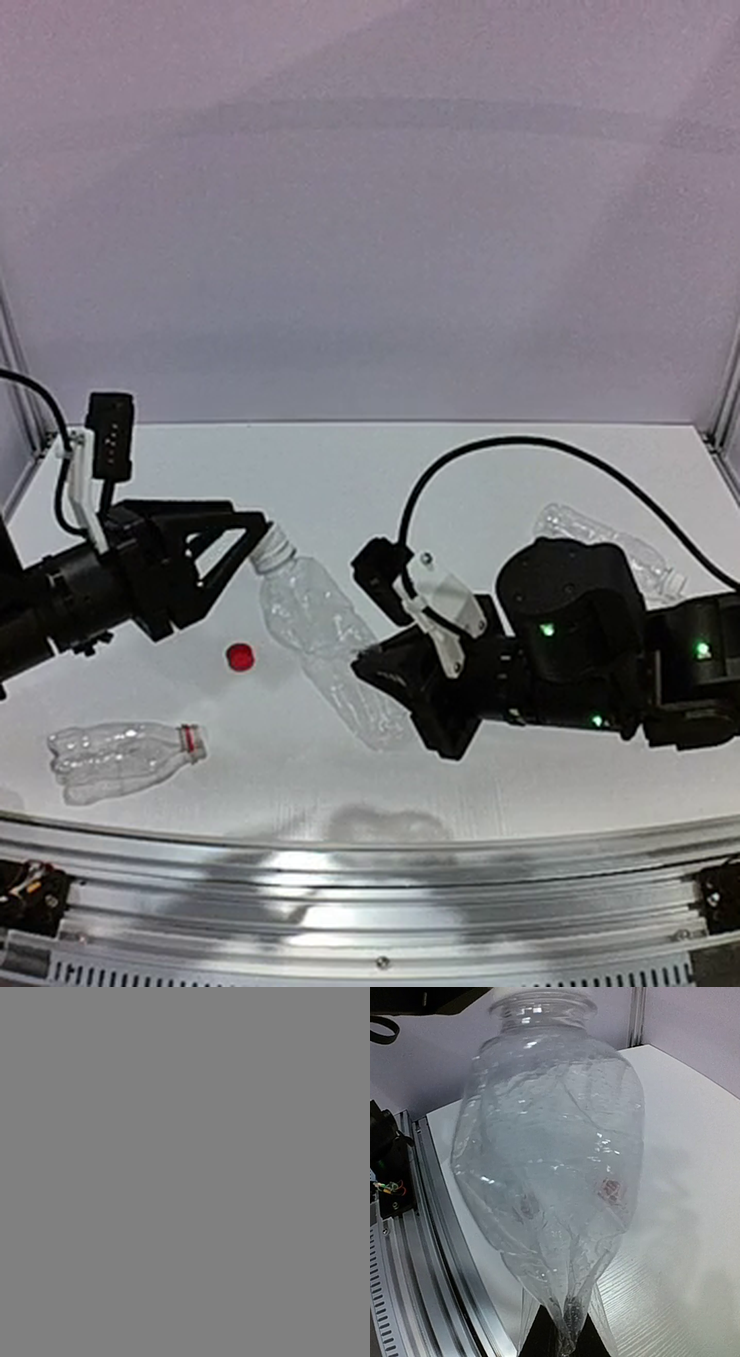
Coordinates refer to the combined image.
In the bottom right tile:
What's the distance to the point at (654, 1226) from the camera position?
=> 14 in
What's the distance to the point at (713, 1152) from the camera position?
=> 17 in
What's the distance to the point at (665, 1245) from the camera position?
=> 13 in
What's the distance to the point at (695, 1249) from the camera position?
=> 13 in
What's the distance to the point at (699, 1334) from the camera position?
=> 10 in
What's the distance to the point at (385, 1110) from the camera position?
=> 14 in
